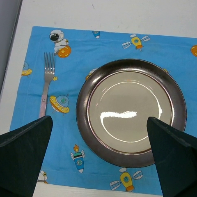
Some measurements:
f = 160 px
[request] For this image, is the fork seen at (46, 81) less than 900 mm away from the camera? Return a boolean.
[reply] True
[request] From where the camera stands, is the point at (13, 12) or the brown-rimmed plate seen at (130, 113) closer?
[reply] The brown-rimmed plate seen at (130, 113)
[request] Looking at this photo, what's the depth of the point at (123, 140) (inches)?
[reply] ~12.7 in
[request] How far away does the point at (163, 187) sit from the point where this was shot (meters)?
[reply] ~0.105 m
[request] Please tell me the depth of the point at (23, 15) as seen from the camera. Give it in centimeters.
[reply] ~43.1 cm
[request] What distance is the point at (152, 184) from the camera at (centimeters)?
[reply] ~31.2 cm
